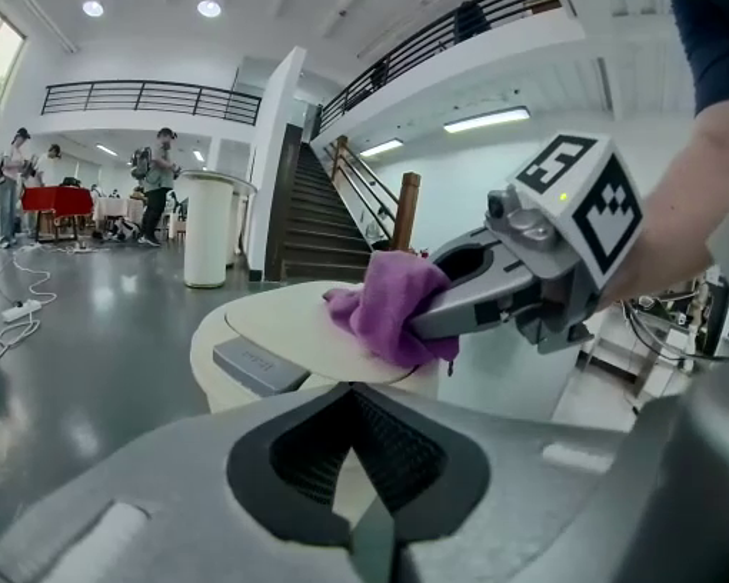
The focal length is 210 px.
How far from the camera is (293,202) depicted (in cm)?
268.5

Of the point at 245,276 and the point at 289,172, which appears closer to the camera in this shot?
the point at 289,172

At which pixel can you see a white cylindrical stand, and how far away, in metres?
(207, 233), 1.157 metres

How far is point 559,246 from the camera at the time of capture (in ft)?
0.35

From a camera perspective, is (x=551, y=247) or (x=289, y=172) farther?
(x=289, y=172)

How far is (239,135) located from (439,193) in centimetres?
467.1

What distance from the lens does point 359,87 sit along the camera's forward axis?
133.67 inches

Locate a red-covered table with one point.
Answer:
(53,199)

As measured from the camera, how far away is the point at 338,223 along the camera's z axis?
2844 mm

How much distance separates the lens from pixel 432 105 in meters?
2.25

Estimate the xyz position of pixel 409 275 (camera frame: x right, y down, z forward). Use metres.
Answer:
(0.033, -0.012, 0.156)

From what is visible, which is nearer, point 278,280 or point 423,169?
point 278,280

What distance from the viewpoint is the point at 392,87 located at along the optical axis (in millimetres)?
2228

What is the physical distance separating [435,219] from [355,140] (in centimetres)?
254.9

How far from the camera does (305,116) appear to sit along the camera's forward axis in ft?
17.68

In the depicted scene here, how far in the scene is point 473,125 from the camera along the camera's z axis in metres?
2.14

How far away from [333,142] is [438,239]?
2889 millimetres

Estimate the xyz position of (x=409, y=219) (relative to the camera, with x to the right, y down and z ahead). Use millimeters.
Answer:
(503, -799, 2291)

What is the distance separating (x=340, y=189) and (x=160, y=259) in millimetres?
3095

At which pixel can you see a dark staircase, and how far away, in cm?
(318, 223), 259.7 cm
